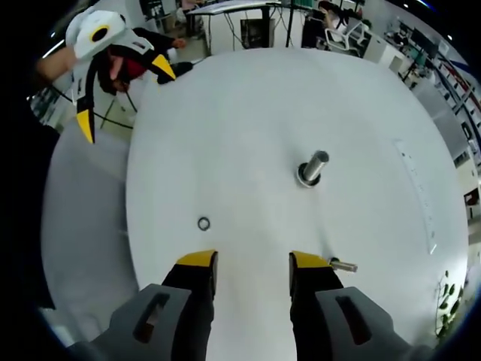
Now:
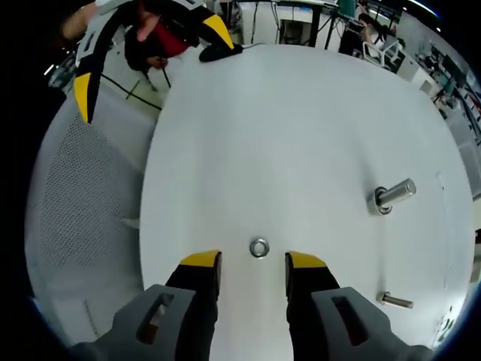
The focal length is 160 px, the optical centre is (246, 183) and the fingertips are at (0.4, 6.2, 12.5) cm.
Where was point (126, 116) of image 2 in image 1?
[104, 142]
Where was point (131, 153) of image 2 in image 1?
[114, 172]
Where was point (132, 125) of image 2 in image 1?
[112, 148]
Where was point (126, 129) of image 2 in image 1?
[107, 153]
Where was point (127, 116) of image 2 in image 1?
[105, 142]
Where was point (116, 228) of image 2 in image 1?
[110, 236]
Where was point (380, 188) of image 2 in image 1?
[305, 164]
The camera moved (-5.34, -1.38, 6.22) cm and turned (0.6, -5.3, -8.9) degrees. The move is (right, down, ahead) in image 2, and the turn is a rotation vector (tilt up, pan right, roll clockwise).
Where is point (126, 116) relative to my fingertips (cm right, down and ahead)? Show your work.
Same point in image 1: (104, 142)
Lens distortion: too large to triangulate
Depth ≈ 17.4 cm
Right of the camera ≈ -18.0 cm
Down from the camera ≈ -10.2 cm
Offset = (right, down, depth) - fingertips = (-18.0, -10.2, 17.4) - (0.4, 6.2, 12.5) = (-18.4, -16.4, 4.9) cm
Between the fingers? no
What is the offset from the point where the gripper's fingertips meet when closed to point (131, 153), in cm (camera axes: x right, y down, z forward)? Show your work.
Same point in image 1: (114, 172)
Lens distortion: too large to triangulate
Depth ≈ 18.5 cm
Right of the camera ≈ -16.5 cm
Down from the camera ≈ -4.3 cm
Offset = (right, down, depth) - fingertips = (-16.5, -4.3, 18.5) - (0.4, 6.2, 12.5) = (-16.9, -10.5, 6.0) cm
Between the fingers? no
